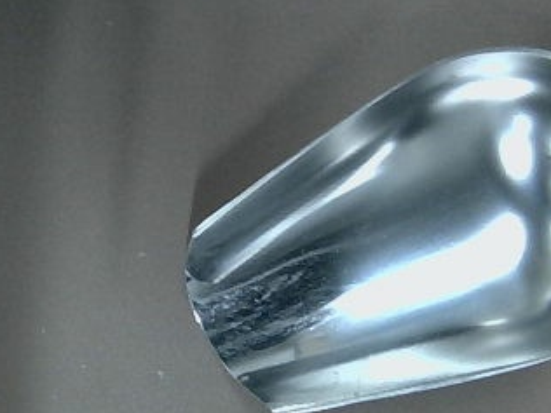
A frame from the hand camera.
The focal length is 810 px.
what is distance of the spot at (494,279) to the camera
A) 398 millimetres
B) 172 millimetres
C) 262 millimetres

C

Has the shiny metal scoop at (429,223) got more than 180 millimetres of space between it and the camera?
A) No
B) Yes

B

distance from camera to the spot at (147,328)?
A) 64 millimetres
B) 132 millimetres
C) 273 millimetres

C

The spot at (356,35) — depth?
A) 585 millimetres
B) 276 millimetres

B

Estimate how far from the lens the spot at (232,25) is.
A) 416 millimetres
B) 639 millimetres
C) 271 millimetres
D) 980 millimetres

C

